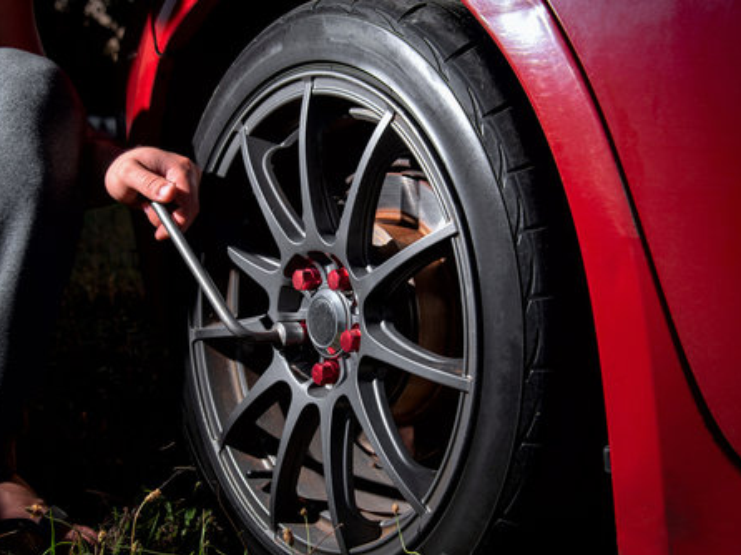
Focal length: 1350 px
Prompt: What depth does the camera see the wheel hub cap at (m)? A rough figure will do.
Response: approx. 1.3 meters

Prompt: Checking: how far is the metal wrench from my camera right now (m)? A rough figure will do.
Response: approx. 1.3 meters

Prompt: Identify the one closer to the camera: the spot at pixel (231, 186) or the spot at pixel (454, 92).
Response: the spot at pixel (454, 92)

